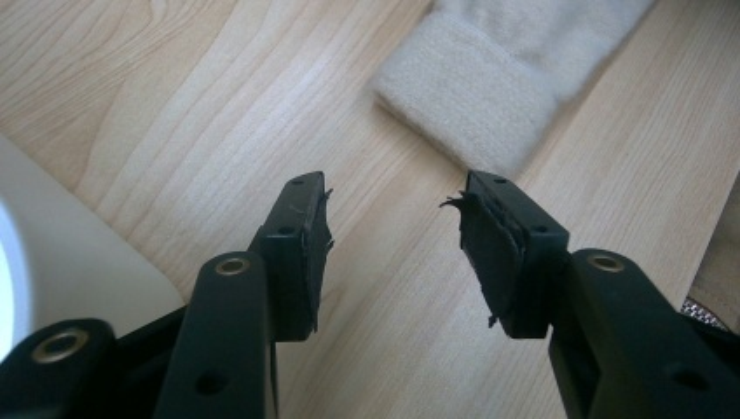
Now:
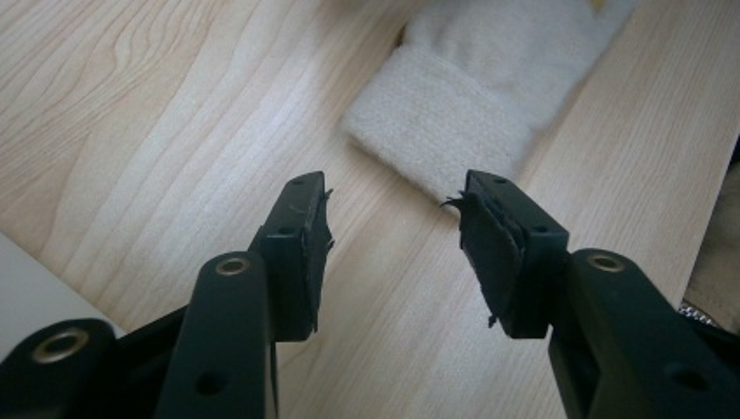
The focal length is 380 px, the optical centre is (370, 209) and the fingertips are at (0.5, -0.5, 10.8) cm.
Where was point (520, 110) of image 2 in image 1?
[546, 80]
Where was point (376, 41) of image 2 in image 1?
[407, 7]
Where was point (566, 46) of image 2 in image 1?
[594, 22]
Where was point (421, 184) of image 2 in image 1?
[446, 144]
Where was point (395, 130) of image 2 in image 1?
[423, 92]
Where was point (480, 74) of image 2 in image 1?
[509, 42]
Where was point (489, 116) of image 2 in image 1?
[515, 83]
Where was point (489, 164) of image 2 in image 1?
[513, 130]
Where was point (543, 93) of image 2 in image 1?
[569, 66]
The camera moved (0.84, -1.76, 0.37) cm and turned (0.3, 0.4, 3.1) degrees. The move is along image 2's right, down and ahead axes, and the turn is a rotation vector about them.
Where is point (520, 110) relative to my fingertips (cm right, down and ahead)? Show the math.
In image 1: (546, 80)
Lens distortion: small
Corrected for the turn = (546, 80) rotated by (-0.3, -0.4, -3.1) degrees = (535, 73)
Shift in y = 73 − 110 = -37 px
Pixels from centre = 73 − 209 = -136 px
Depth = (focal length × move down − pixels from centre × move ahead) ÷ shift = (380 × (-1.76) − (-136) × 0.37) ÷ (-37) = (-668.8 − (-50.32)) ÷ (-37) = -618.48 ÷ (-37) = 16.7 cm
Right of the camera = (x − centre x) × depth ÷ focal length = (520 − 370) × 16.7 ÷ 380 = 6.6 cm
Down from the camera = (y − centre y) × depth ÷ focal length = (110 − 209) × 16.7 ÷ 380 = -4.4 cm
From the fingertips = (right, down, depth) − fingertips = (6.6, -4.4, 16.7) − (0.5, -0.5, 10.8) = (6.1, -3.9, 5.9) cm
If I closed now, would that point be between the fingertips? no
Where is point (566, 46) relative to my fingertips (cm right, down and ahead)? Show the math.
In image 1: (594, 22)
Lens distortion: small
Corrected for the turn = (594, 22) rotated by (-0.3, -0.4, -3.1) degrees = (580, 14)
Shift in y = 14 − 46 = -32 px
Pixels from centre = 14 − 209 = -195 px
Depth = (focal length × move down − pixels from centre × move ahead) ÷ shift = (380 × (-1.76) − (-195) × 0.37) ÷ (-32) = (-668.8 − (-72.15)) ÷ (-32) = -596.65 ÷ (-32) = 18.6 cm
Right of the camera = (x − centre x) × depth ÷ focal length = (566 − 370) × 18.6 ÷ 380 = 9.6 cm
Down from the camera = (y − centre y) × depth ÷ focal length = (46 − 209) × 18.6 ÷ 380 = -8.0 cm
From the fingertips = (right, down, depth) − fingertips = (9.6, -8.0, 18.6) − (0.5, -0.5, 10.8) = (9.1, -7.5, 7.8) cm
If I closed now, would that point be between the fingertips? no
